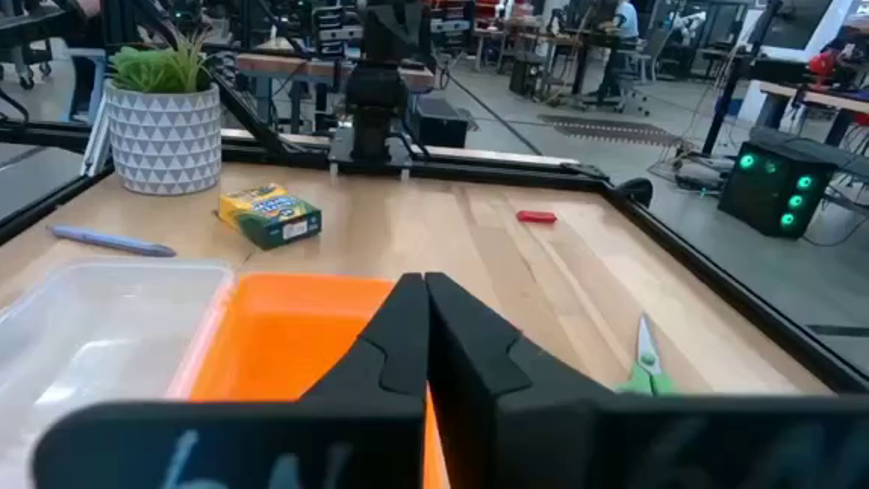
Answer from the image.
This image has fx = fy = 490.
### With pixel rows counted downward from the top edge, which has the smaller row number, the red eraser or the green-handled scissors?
the red eraser

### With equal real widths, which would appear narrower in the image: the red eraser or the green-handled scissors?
the red eraser

